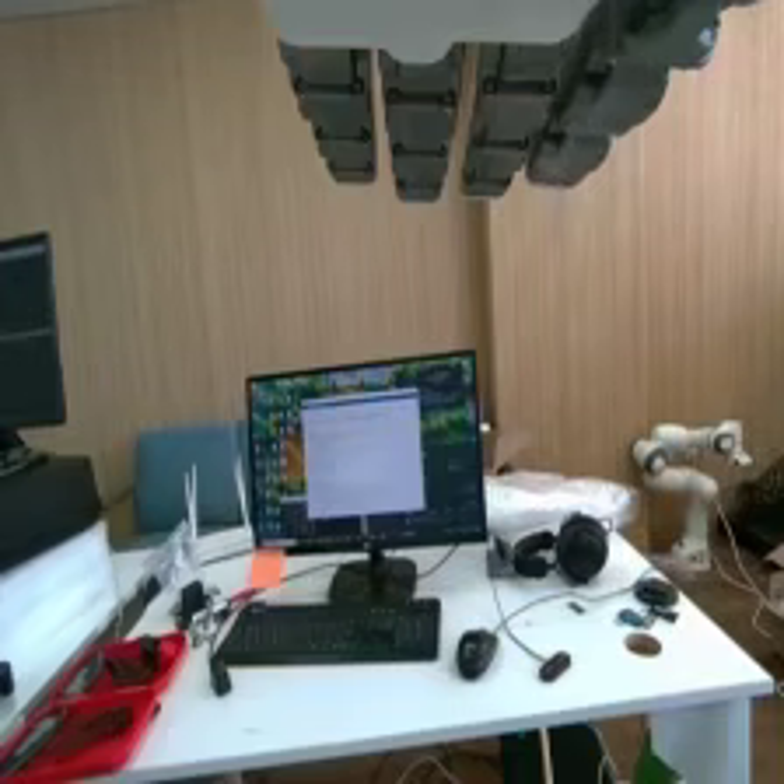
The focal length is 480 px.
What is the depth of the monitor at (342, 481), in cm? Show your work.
Physical size ≈ 54.4 cm
Edges: (252, 489), (482, 470)
Apparent size = √((482 - 252)² + (489 - 470)²) = 231 px
Distance = focal length · physical size / apparent size = 480 · 54.4 / 231 = 113.0 cm
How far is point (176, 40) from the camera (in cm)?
270.7
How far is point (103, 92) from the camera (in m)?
2.725
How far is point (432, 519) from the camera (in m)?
1.091
